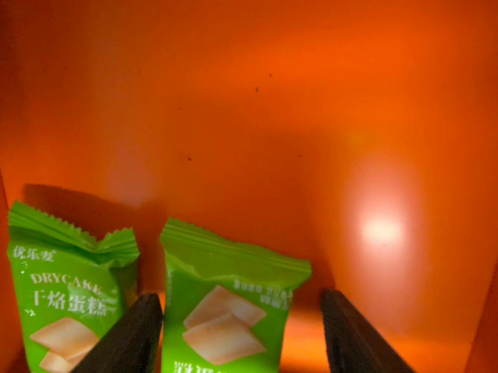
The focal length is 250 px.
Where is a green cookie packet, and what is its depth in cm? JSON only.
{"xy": [233, 282], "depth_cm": 8.2}
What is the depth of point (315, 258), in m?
0.091
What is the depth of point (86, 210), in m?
0.101
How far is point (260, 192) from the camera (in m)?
0.088
